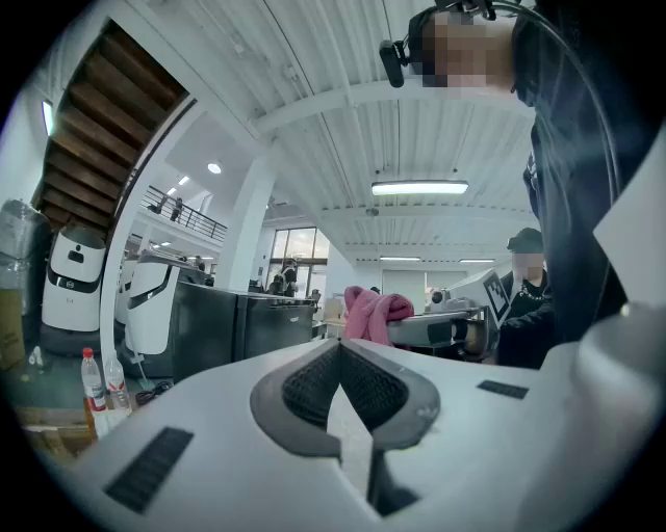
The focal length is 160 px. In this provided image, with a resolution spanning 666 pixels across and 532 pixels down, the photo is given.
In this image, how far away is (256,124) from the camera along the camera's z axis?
115.7 centimetres

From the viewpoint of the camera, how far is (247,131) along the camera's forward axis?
115.7cm

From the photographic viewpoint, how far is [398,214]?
2.56 m

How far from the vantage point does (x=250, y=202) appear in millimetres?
1305

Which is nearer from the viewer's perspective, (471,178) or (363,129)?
(363,129)

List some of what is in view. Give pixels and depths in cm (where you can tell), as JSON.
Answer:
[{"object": "pink cloth", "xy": [373, 313]}, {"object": "fridge", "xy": [224, 327], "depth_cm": 31.9}]

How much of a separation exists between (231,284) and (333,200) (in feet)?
7.05

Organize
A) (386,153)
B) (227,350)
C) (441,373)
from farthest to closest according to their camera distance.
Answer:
(386,153) → (227,350) → (441,373)

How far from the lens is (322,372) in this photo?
0.09 m

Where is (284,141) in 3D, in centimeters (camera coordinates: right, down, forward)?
(-61.7, -140.8, 155.9)

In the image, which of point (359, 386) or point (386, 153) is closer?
point (359, 386)

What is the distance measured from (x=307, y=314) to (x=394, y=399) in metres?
0.62

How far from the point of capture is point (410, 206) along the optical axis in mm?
2517

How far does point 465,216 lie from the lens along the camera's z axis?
222.4cm

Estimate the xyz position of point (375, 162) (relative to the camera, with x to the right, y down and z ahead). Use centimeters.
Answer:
(48.9, -123.3, 177.2)

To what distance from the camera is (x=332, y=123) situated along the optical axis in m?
1.31

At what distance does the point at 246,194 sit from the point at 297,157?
90.2 centimetres

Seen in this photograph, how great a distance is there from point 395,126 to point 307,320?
1.87 m
